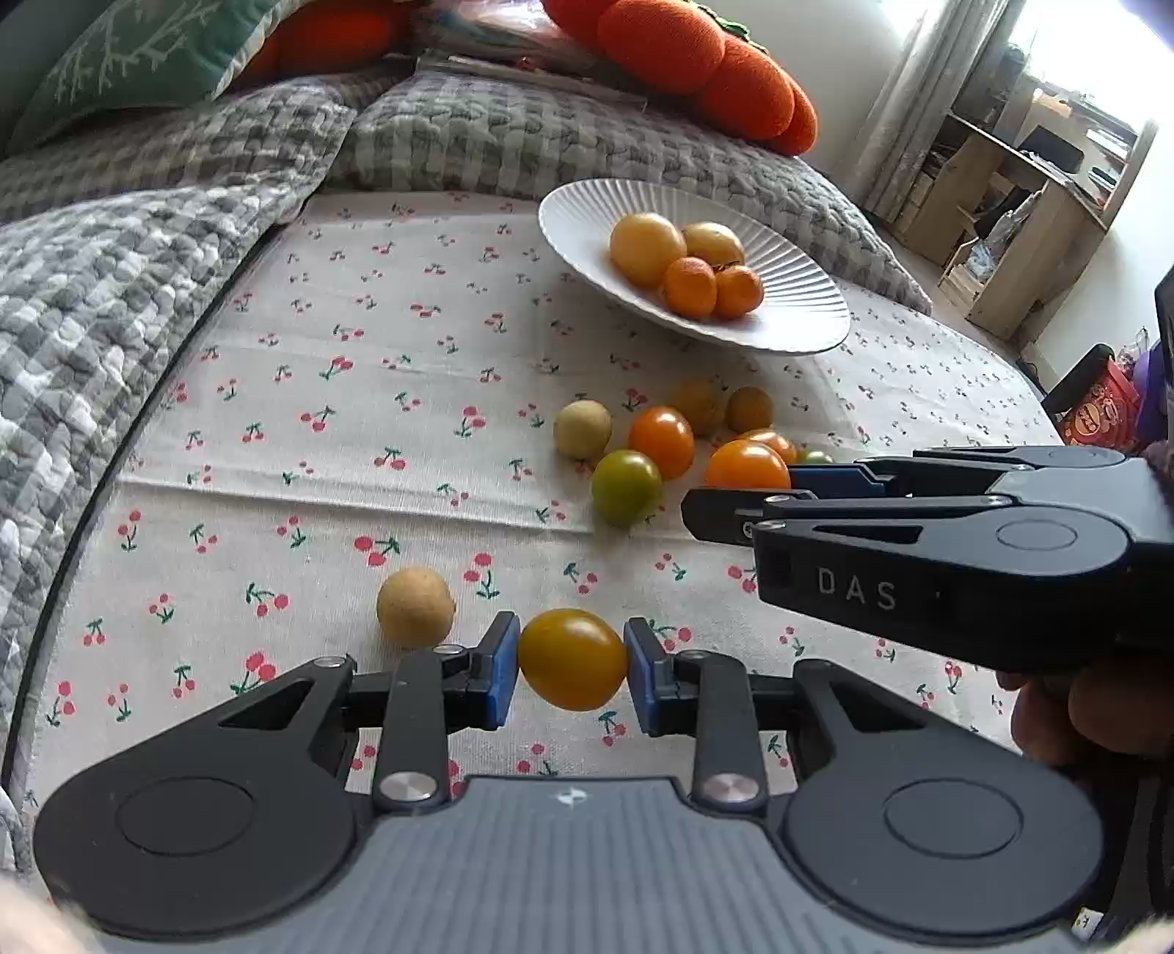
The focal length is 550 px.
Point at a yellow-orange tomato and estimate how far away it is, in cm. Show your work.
Location: (662, 435)
Edge pixels: (639, 416), (691, 464)
Size in the image = sqrt((691 - 639)^2 + (464 - 416)^2) = 71 px
Actual size ≈ 3.1 cm
Depth = focal length * actual size / size in the image = 550 * 3.1 / 71 = 24.0 cm
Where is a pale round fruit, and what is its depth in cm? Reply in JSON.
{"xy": [646, 243], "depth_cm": 30.8}
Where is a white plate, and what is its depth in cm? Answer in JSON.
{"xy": [800, 316], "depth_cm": 32.2}
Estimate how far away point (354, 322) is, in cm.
27.1
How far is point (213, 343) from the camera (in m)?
0.241
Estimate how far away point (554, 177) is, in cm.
38.4
